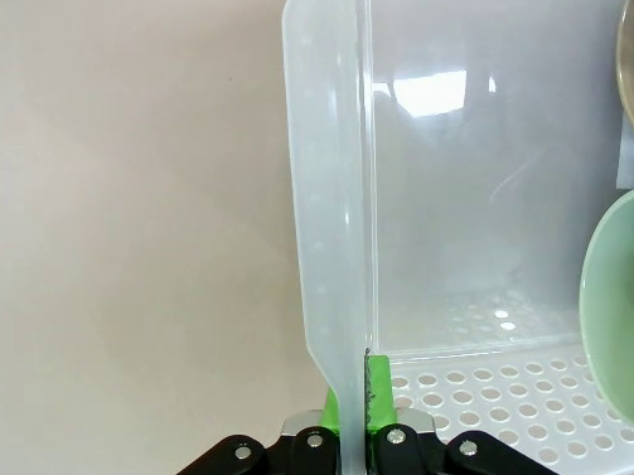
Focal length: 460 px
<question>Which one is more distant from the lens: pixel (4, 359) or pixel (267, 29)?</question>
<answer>pixel (4, 359)</answer>
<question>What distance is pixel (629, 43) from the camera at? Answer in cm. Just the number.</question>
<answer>15.1</answer>
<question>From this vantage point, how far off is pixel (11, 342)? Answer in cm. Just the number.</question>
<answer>24.3</answer>
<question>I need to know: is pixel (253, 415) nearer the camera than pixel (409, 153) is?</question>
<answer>no</answer>
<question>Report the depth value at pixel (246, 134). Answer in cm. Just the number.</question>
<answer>18.4</answer>
